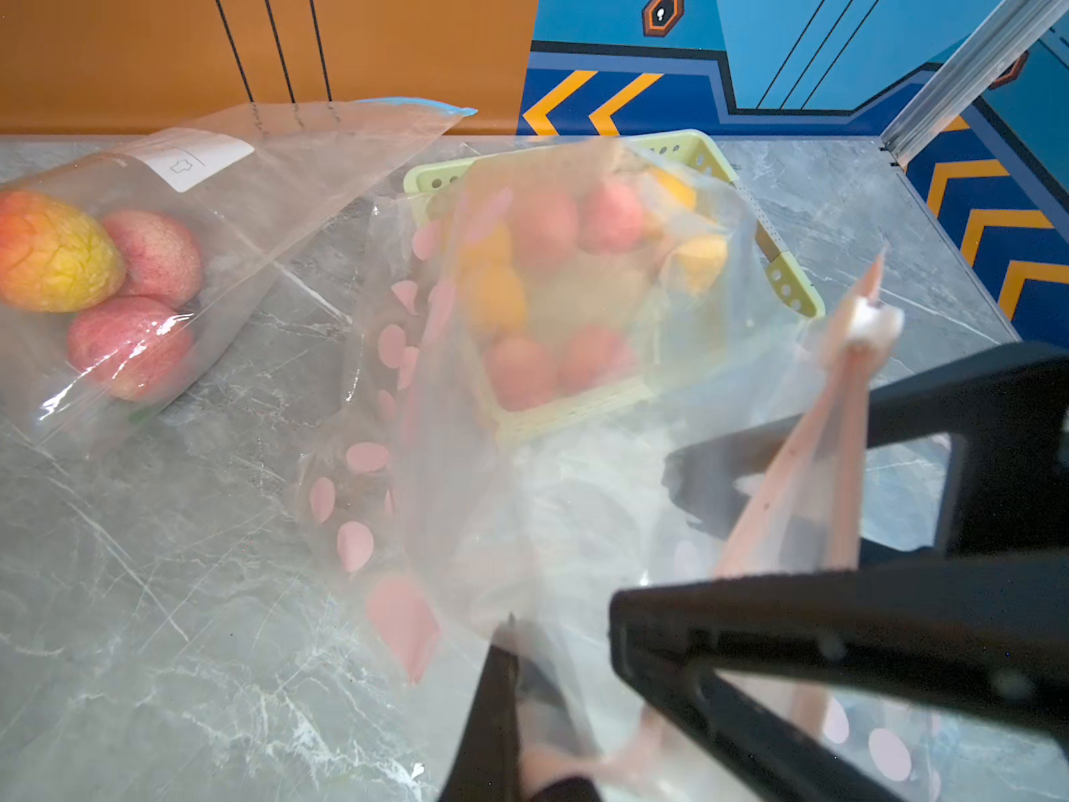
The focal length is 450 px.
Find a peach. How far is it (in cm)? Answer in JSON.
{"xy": [43, 257], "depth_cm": 24.8}
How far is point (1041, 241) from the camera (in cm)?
55.1
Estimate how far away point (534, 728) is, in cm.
6.7
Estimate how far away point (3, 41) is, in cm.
35.9
